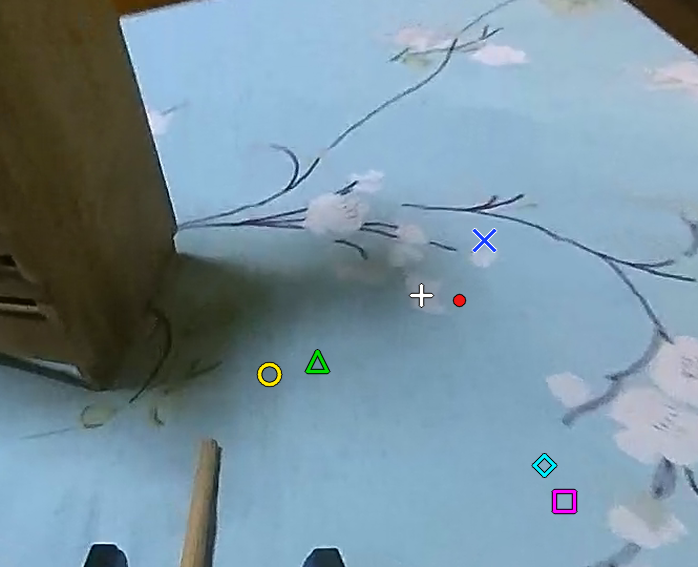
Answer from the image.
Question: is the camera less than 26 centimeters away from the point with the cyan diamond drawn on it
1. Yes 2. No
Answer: 1

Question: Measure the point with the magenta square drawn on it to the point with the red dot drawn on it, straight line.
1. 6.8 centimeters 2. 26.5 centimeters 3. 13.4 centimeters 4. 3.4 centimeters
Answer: 1

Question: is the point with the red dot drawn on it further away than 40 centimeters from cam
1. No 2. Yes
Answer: 1

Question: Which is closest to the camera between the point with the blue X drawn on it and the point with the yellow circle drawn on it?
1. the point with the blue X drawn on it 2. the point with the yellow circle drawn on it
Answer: 2

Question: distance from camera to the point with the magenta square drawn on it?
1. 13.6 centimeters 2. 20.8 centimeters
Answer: 1

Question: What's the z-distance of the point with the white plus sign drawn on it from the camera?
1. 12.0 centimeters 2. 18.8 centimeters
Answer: 2

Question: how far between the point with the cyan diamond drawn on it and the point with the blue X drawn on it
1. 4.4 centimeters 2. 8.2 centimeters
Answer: 2

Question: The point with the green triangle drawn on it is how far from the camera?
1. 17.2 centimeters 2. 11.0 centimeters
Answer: 1

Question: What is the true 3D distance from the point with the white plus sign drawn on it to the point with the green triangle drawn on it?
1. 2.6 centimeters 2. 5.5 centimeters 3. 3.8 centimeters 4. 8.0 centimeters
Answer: 3

